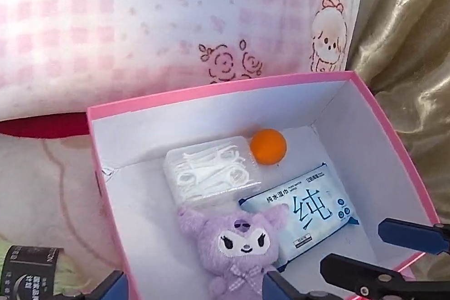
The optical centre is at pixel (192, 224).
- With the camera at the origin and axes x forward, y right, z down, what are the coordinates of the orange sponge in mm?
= (345, 81, -53)
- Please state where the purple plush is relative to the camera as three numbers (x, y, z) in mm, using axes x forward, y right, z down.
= (289, 44, 53)
